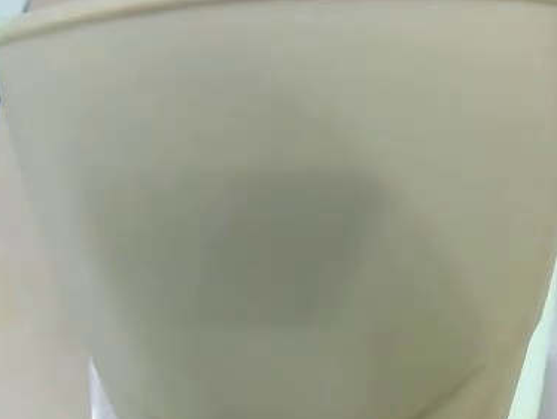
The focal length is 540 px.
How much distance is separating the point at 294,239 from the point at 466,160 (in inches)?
0.84

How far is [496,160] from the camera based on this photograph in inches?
2.31

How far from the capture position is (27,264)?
0.322m

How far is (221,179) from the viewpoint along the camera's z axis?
0.060 m

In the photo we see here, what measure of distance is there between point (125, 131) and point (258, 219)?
1.9cm

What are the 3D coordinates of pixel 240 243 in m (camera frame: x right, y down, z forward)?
(-0.004, 0.004, 0.061)

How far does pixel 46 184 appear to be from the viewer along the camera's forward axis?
6.5 centimetres

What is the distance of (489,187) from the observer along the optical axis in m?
0.059

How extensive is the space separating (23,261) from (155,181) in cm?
30.5

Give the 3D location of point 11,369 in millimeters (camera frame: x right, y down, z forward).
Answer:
(-171, 95, 303)

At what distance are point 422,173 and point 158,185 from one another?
0.097ft

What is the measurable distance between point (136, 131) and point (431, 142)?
33 millimetres

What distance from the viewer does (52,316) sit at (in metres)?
0.305

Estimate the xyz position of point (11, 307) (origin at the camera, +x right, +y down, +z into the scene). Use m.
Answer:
(-0.173, 0.058, 0.316)

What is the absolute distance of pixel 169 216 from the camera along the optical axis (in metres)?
0.061

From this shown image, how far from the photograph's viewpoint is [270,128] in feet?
0.192

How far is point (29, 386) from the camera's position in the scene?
0.296m
